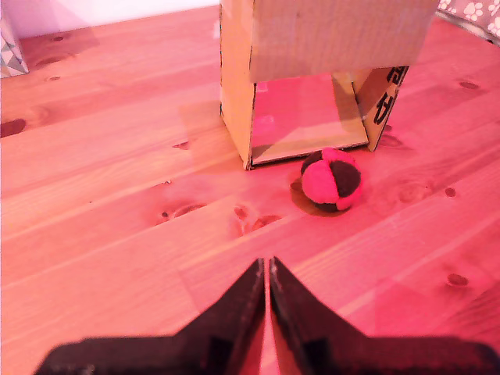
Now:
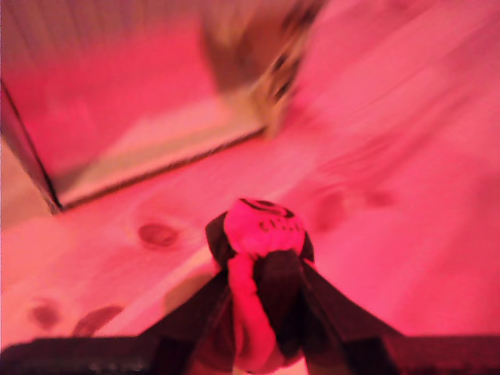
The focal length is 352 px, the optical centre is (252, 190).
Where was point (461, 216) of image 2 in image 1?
out of view
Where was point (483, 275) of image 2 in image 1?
out of view
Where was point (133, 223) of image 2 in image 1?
[286, 179]
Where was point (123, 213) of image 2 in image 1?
[279, 172]
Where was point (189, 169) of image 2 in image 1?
hidden
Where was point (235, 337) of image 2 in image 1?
on the gripper
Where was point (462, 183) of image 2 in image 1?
out of view
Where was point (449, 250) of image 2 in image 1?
out of view
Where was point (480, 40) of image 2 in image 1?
out of view
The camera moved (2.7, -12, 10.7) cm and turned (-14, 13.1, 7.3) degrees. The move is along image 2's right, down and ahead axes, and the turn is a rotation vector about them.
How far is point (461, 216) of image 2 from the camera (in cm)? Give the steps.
In image 1: out of view, so can't triangulate
Depth by eye ≈ 28.4 cm
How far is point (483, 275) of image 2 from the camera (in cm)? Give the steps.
In image 1: out of view, so can't triangulate
Depth by eye ≈ 26.2 cm
